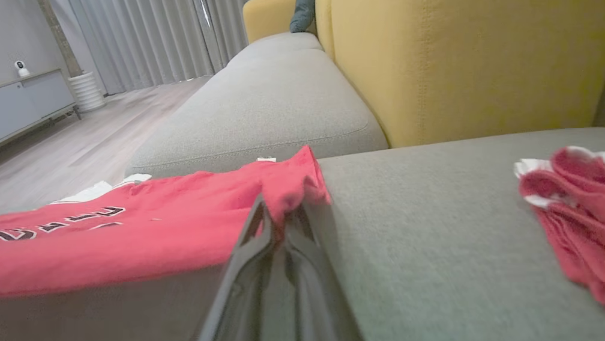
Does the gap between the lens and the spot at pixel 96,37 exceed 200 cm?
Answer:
Yes
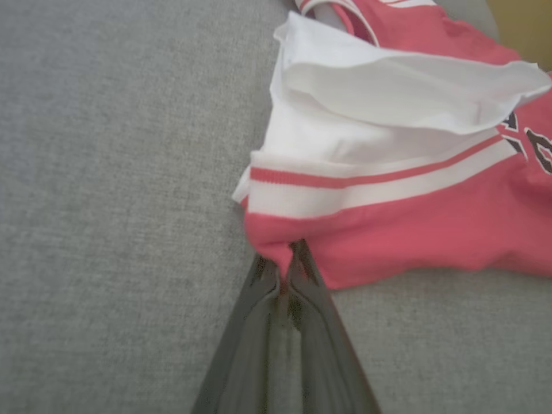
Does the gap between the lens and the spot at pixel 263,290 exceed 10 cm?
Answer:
No
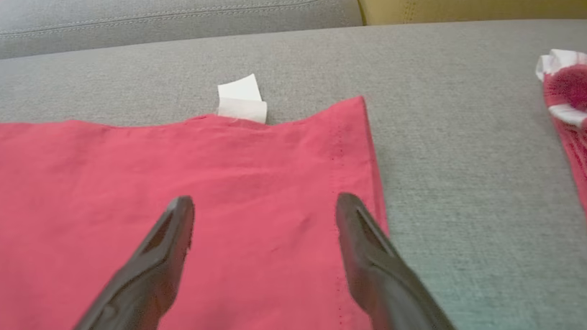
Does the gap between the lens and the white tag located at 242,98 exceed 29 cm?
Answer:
No
